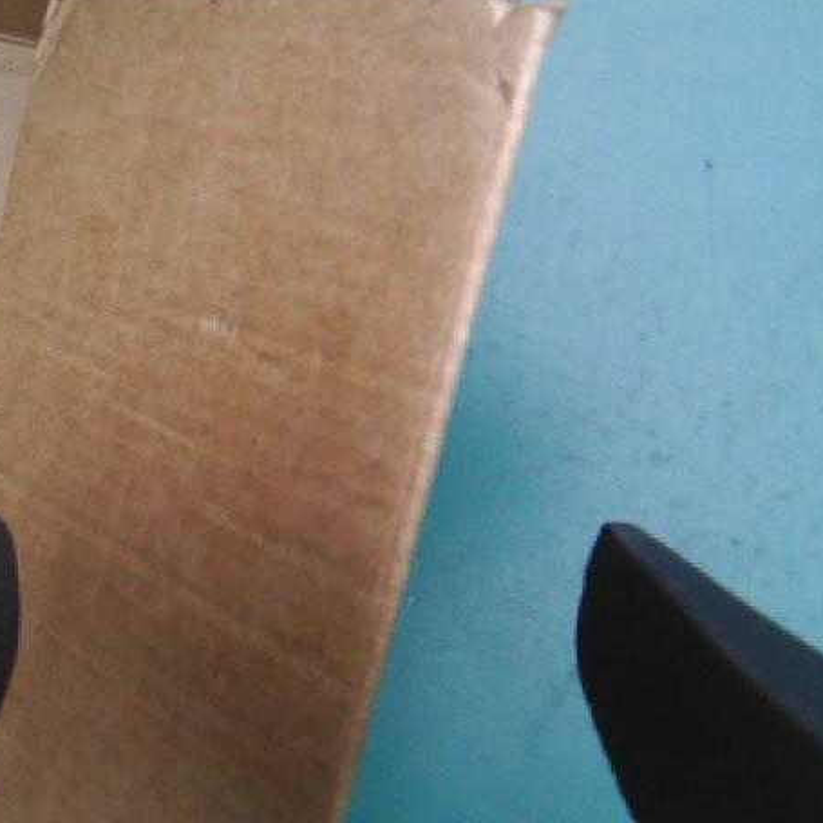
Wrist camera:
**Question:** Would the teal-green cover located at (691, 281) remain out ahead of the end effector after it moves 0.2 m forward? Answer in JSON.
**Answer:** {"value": false}

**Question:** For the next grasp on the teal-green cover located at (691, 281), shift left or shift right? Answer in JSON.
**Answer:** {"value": "right"}

